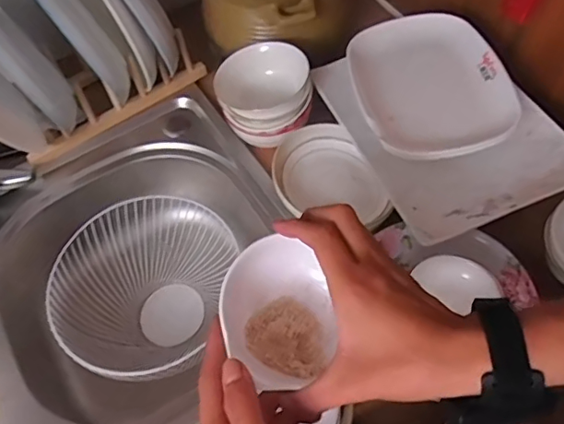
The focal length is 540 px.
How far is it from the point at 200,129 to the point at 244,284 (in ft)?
1.327

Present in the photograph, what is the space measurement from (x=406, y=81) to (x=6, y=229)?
544 mm

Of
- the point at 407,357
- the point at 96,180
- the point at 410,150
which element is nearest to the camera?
the point at 407,357

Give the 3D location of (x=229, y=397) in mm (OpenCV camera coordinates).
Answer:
(-32, 113, 328)

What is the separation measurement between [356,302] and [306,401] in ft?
0.242

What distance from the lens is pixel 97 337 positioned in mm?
719

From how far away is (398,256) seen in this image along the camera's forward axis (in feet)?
2.011

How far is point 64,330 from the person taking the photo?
0.695 metres

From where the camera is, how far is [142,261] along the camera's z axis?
2.567ft

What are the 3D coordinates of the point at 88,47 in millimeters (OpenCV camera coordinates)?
(-224, -191, 624)

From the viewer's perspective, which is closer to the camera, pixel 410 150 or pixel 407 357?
pixel 407 357

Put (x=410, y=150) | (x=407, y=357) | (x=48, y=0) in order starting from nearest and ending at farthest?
(x=407, y=357) → (x=410, y=150) → (x=48, y=0)

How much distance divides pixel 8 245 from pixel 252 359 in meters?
0.469

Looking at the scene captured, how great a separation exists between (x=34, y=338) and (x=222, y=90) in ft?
1.297

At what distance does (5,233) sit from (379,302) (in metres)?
0.565

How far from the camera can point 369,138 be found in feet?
1.931

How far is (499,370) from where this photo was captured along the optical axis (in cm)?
32.0

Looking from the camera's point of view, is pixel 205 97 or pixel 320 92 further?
pixel 205 97

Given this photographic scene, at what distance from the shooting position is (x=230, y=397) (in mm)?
328

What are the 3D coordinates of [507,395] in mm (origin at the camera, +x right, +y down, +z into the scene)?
(135, 110, 322)

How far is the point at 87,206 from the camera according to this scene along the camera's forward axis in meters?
0.759

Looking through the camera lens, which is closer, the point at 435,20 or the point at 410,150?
the point at 410,150

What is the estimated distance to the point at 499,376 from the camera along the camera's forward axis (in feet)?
1.048
